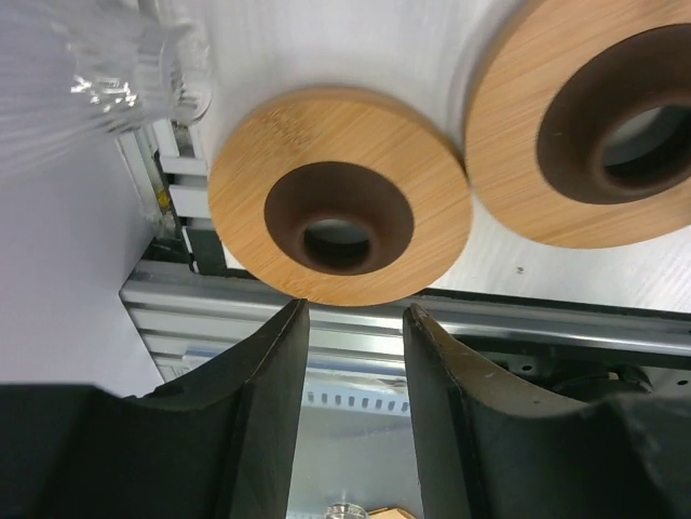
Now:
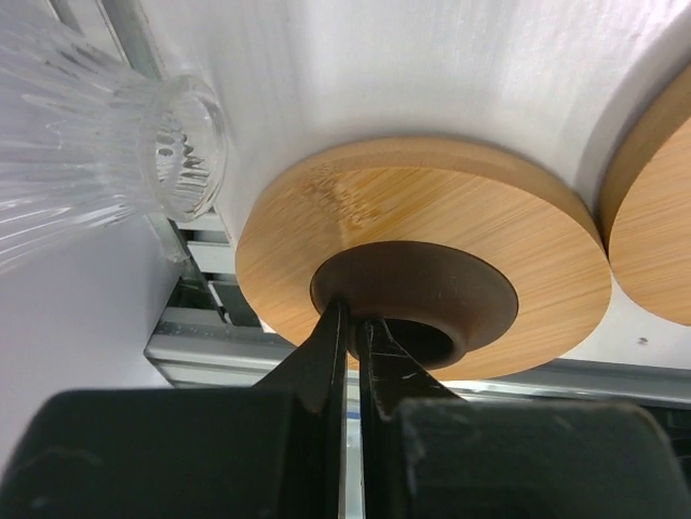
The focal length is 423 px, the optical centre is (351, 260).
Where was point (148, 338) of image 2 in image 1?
[123, 282]
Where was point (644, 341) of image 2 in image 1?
[520, 270]
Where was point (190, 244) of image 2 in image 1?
[171, 188]
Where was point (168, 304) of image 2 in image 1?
[142, 258]
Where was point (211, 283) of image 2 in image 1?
[184, 228]
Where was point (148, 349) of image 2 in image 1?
[123, 291]
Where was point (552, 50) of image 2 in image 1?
[417, 27]
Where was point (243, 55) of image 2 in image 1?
[228, 20]
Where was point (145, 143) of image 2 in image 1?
[160, 67]
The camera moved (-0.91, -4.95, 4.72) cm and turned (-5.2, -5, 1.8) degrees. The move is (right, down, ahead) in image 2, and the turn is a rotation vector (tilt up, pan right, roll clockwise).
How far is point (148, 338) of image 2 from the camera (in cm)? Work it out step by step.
Match in image 1: (123, 282)
Lens distortion: small
With the camera's turn undone = (123, 282) rotated by (5.2, 5, -1.8) degrees = (169, 250)
Parallax in y = 250 - 338 = -88 px
Pixels from centre = 250 - 260 = -10 px
Depth = (focal length * move down - pixels from centre * move ahead) / parallax = (423 * (-4.95) - (-10) * 4.72) / (-88) = (-2093.85 - (-47.2)) / (-88) = -2046.65 / (-88) = 23.3 cm
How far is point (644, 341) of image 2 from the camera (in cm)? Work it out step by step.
Match in image 1: (520, 270)
Lens distortion: small
With the camera's turn undone = (520, 270) rotated by (5.2, 5, -1.8) degrees = (565, 225)
Parallax in y = 225 - 341 = -116 px
Pixels from centre = 225 - 260 = -35 px
Depth = (focal length * move down - pixels from centre * move ahead) / parallax = (423 * (-4.95) - (-35) * 4.72) / (-116) = (-2093.85 - (-165.2)) / (-116) = -1928.65 / (-116) = 16.6 cm
